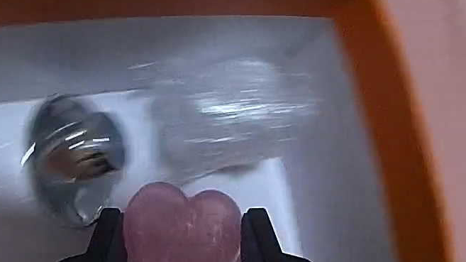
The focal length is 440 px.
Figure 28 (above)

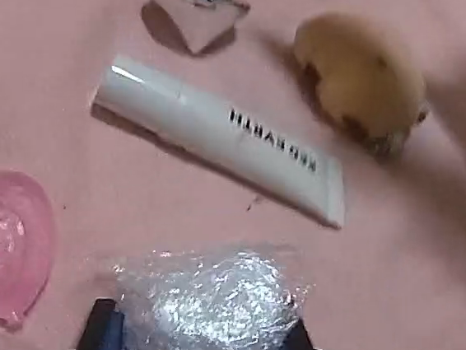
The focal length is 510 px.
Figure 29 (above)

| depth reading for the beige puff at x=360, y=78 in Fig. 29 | 7 in. |
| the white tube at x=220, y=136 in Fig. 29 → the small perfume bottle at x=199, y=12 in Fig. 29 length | 2 in. |
